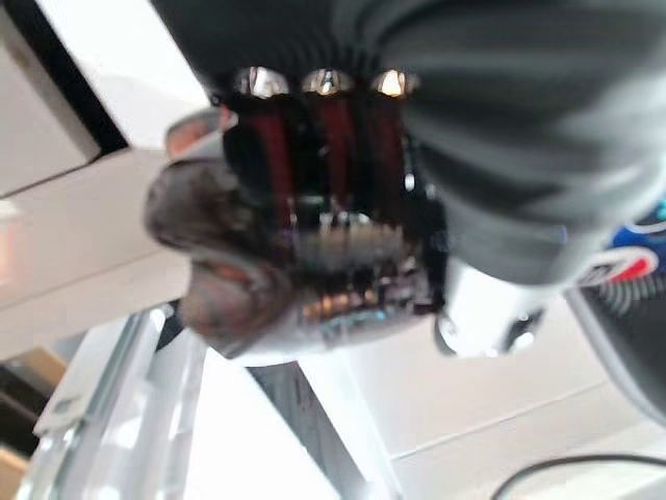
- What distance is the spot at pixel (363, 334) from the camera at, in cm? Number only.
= 8.6
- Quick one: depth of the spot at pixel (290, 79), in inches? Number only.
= 2.9
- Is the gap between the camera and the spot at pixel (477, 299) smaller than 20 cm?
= yes
